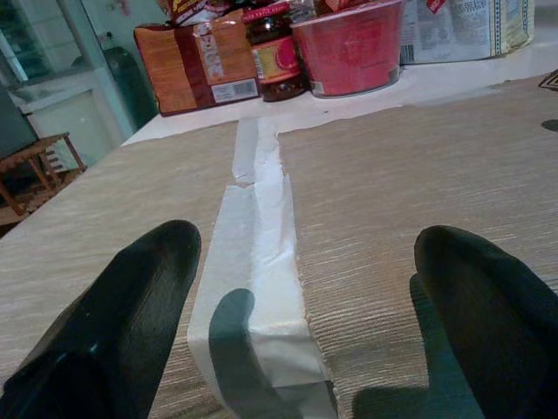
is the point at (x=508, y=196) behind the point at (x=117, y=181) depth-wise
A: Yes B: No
B
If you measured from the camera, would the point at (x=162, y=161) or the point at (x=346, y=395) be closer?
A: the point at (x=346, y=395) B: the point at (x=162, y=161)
A
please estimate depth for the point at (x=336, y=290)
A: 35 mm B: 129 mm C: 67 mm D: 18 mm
B
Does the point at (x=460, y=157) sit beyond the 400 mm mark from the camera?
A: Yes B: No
B
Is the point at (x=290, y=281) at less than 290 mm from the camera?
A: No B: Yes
B
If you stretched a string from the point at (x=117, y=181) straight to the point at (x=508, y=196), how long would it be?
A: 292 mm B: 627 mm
A
